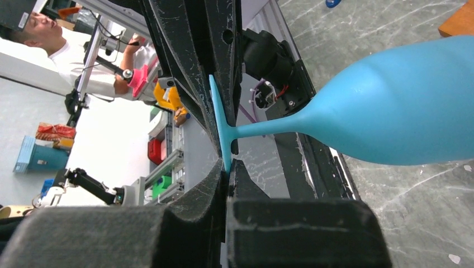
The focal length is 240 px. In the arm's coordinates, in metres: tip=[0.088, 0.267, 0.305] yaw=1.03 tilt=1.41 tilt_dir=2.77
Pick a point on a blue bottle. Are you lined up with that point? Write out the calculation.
Blue bottle: at (389, 113)
Where the gripper would land if it went straight down: (394, 213)
Gap right in the picture: about 0.082 m (measured in the arm's xy plane; from this camera angle, the point appears left of the landing spot)
Gap up in the picture: about 0.015 m
Picture right, in the arm's axes = (cos(yaw), sin(yaw)) = (cos(1.03), sin(1.03)) = (0.515, 0.857)
Picture up, in the arm's axes = (-sin(yaw), cos(yaw)) = (-0.857, 0.515)
Move = gap right * picture right + gap up * picture up = 0.082 * (0.515, 0.857) + 0.015 * (-0.857, 0.515) = (0.029, 0.078) m
Goal = tip + move = (0.088, 0.267) + (0.029, 0.078) = (0.117, 0.345) m
Distance to move = sqrt(0.029^2 + 0.078^2) = 0.083 m
Lined up (within 0.02 m)? 0.083 >= 0.02, so no
